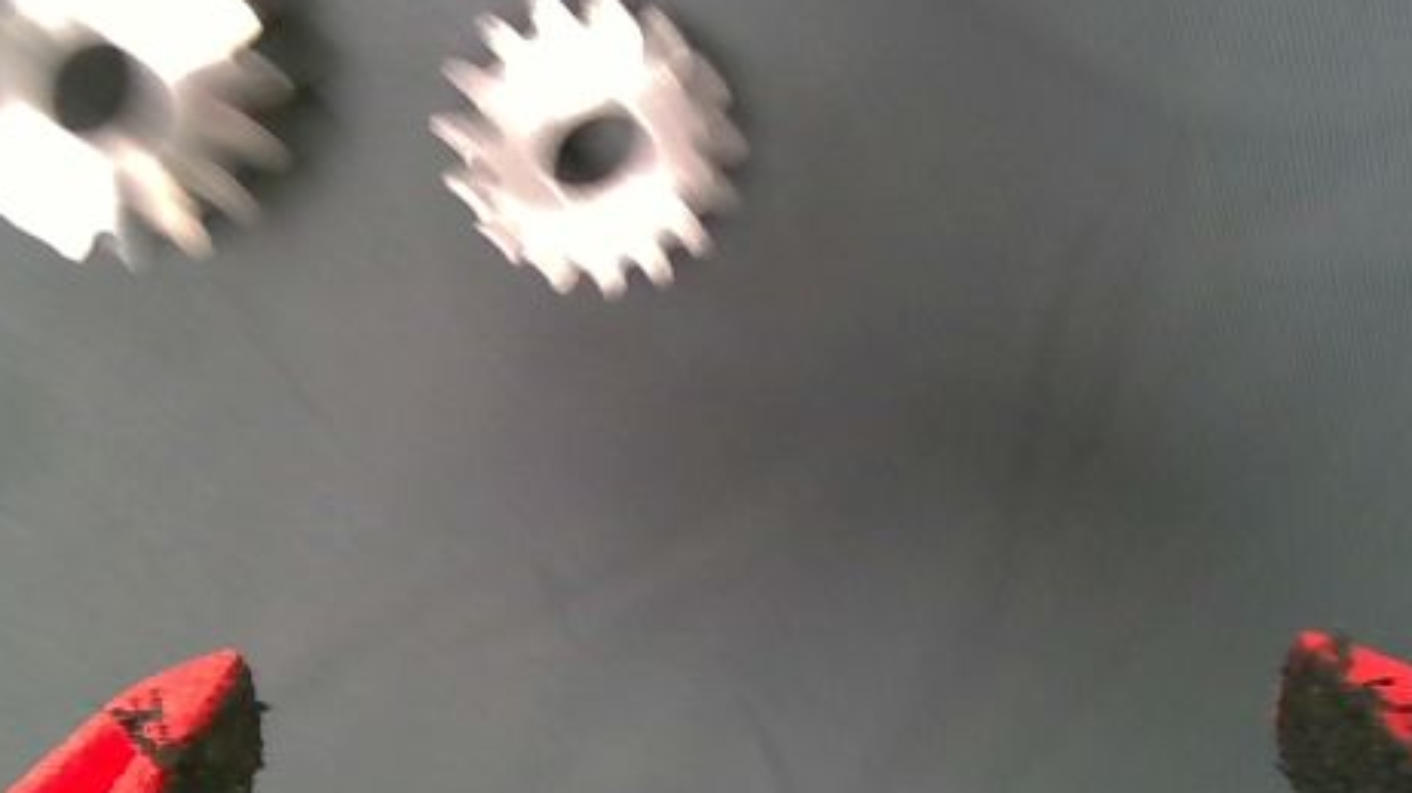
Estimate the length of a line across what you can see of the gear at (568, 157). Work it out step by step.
True span ≈ 4.1 cm
Opposite edges: (484, 232), (691, 50)
Span in the image = sqrt((691 - 484)^2 + (232 - 50)^2) = 276 px
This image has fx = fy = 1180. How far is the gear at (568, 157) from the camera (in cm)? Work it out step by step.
Distance = focal length * true span / span in the image = 1180 * 4.1 / 276 = 17.5 cm
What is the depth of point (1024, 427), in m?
0.22
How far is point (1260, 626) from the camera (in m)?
0.24
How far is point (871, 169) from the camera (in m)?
0.20
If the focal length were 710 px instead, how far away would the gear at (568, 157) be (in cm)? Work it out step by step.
Distance = focal length * true span / span in the image = 710 * 4.1 / 276 = 10.5 cm
